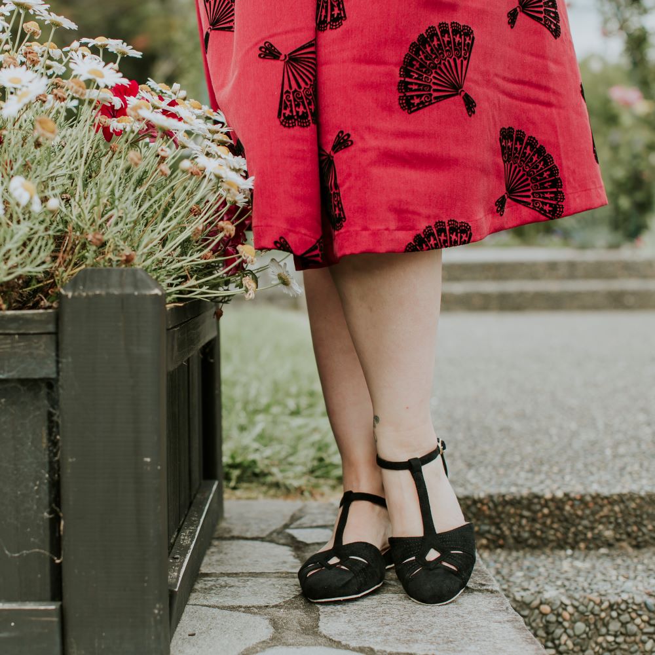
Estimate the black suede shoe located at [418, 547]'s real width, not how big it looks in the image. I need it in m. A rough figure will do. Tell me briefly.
Close to 0.1 metres.
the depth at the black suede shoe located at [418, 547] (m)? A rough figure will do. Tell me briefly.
Around 1.3 metres.
